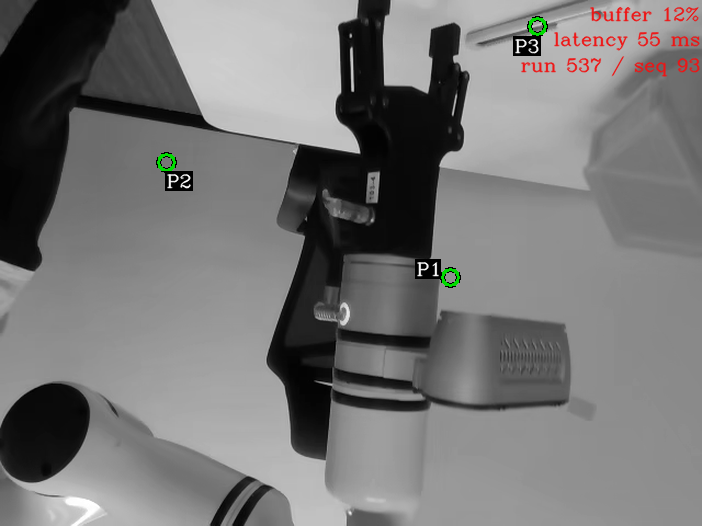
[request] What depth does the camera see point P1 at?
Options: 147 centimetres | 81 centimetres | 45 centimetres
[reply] 81 centimetres
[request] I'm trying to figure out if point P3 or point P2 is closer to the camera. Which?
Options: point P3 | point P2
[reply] point P3
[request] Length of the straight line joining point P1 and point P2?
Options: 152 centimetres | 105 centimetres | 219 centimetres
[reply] 219 centimetres
